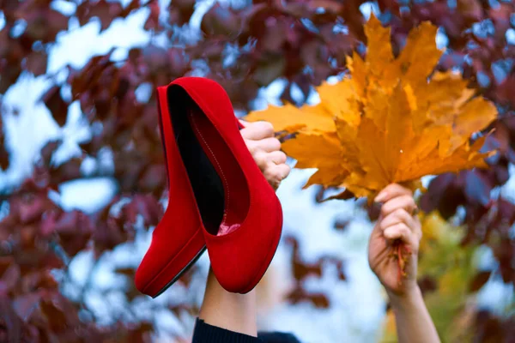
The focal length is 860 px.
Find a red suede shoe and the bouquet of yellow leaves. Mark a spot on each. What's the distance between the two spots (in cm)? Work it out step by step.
Red suede shoe: pixel (229, 189), depth ≈ 84.9 cm
Bouquet of yellow leaves: pixel (387, 118), depth ≈ 84.2 cm
Offset in the image plane ≈ 16.9 cm
Depth offset = 84.9 - 84.2 = 0.7 cm
Total distance = √(offset in the image plane² + depth offset²) = √(16.9² + 0.7²) = 16.9 cm
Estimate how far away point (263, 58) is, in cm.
110.3
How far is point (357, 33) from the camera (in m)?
1.15
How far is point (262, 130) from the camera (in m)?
0.83
